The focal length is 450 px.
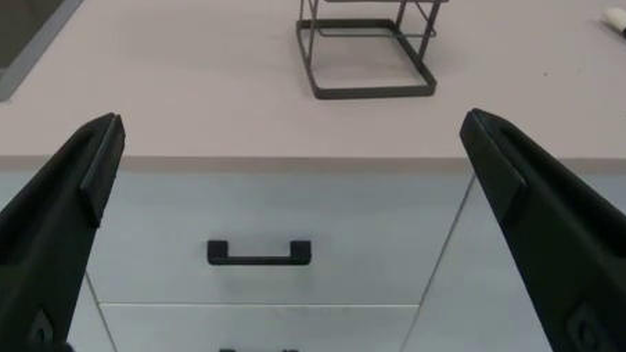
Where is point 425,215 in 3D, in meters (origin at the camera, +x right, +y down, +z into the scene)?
(0.102, 0.036, 0.438)

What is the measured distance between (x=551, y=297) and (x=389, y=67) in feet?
1.31

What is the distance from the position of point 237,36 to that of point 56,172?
1.455 ft

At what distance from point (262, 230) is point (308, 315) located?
0.526 ft

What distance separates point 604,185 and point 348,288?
0.26 metres

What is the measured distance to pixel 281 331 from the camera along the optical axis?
0.56 meters

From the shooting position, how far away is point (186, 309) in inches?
20.36

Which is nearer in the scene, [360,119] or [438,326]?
[360,119]

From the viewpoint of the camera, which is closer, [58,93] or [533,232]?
[533,232]

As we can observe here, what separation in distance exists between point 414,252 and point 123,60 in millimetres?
356

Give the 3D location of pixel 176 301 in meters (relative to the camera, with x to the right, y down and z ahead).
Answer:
(-0.153, 0.140, 0.505)

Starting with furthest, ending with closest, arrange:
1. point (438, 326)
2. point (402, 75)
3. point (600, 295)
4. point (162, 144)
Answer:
point (438, 326) > point (402, 75) > point (162, 144) > point (600, 295)

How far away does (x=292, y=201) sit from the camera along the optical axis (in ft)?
1.34

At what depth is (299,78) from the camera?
0.45 metres

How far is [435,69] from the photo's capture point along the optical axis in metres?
0.48

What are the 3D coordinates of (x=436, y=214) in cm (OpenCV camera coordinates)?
(11.2, 3.5, 43.8)

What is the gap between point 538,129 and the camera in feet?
1.37

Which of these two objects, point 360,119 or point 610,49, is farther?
point 610,49

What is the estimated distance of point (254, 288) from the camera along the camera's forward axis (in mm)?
498

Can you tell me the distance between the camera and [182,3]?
574mm

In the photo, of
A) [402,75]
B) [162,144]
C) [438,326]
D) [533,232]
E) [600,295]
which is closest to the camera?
[600,295]

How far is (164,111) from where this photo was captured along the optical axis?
39.3 centimetres

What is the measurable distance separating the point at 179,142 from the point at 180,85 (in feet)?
0.29
